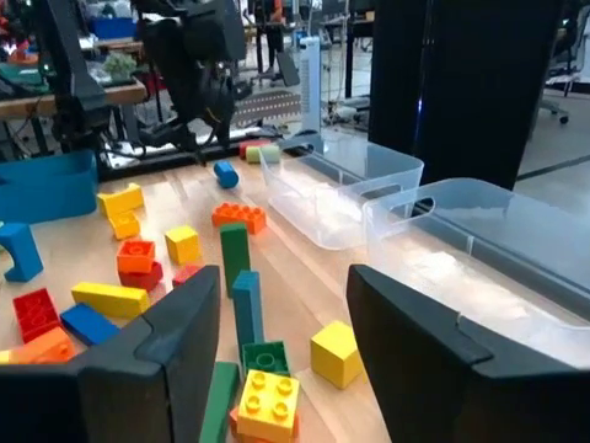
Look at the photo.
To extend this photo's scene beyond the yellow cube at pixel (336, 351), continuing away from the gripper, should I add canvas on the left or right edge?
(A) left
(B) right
B
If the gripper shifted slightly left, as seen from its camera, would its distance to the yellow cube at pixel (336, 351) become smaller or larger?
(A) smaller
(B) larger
B
